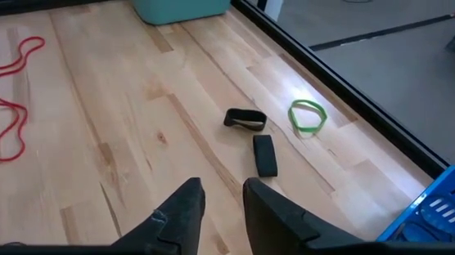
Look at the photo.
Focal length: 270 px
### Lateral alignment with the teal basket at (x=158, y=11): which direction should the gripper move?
left

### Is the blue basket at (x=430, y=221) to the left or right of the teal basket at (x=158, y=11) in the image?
right

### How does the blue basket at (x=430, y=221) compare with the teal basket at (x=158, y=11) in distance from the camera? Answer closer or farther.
closer

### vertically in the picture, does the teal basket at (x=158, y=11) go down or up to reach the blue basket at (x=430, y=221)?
down

